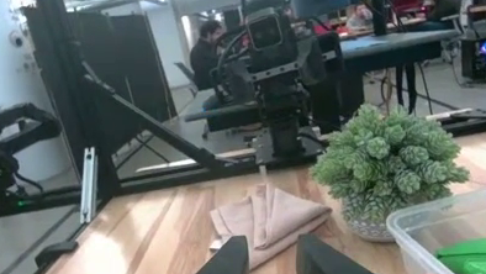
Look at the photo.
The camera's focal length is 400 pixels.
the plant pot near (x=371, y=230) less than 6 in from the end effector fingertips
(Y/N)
N.
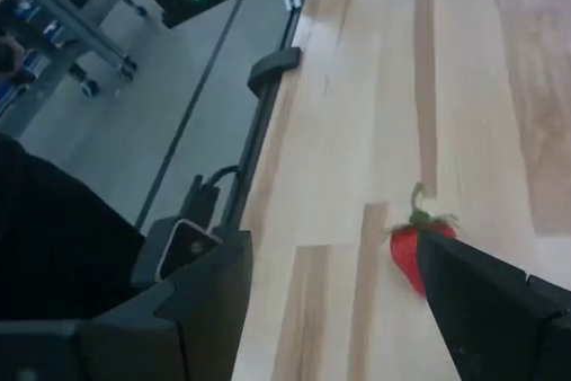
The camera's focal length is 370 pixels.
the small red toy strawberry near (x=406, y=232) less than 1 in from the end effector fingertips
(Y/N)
N.
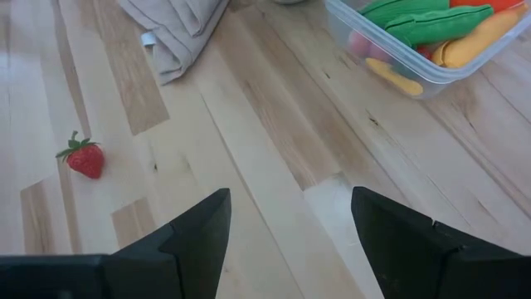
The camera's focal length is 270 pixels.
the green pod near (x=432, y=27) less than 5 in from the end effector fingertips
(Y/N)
N.
